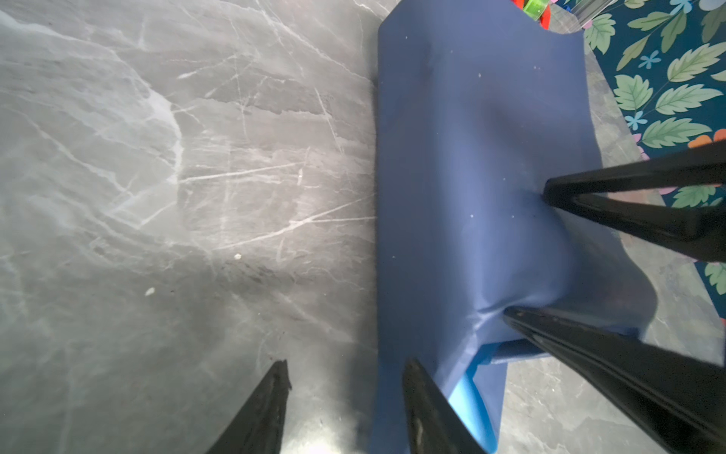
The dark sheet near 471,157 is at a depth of 0.124 meters.
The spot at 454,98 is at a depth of 0.136 meters.
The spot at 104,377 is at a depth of 0.104 meters.
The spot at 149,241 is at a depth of 0.122 meters.
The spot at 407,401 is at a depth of 0.089 meters.
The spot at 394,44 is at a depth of 0.184 meters.
